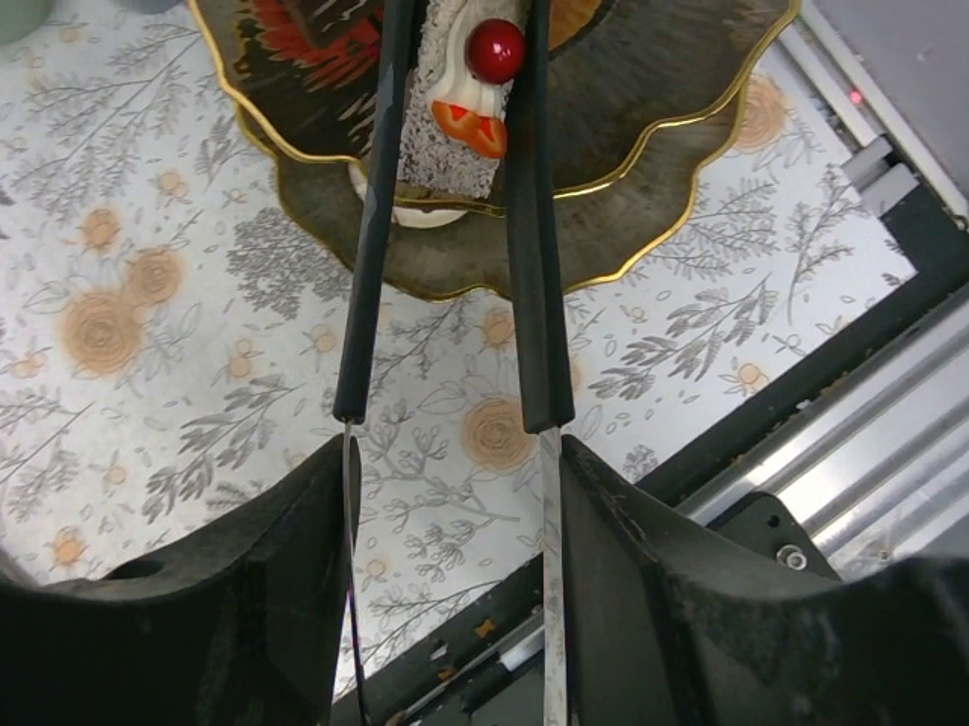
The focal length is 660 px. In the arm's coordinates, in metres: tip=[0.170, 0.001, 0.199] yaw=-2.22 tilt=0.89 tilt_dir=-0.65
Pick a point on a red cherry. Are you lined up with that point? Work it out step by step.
Red cherry: at (494, 44)
Spot straight below the gripper: (463, 409)
Error right in the image ≈ 0.009 m
Error up in the image ≈ 0.089 m
Image right, in the arm's axes = (cos(yaw), sin(yaw)) = (cos(-2.22), sin(-2.22)) = (-0.605, -0.797)
Image up, in the arm's axes = (-sin(yaw), cos(yaw)) = (0.797, -0.605)
Move = error right × image right + error up × image up = 0.009 × (-0.605, -0.797) + 0.089 × (0.797, -0.605) = (0.065, -0.061) m
Target = tip + move = (0.170, 0.001) + (0.065, -0.061) = (0.235, -0.060) m
Length of the move = √(0.065² + (-0.061)²) = 0.089 m
Lined up (within 0.02 m)? 0.089 ≥ 0.02, so no
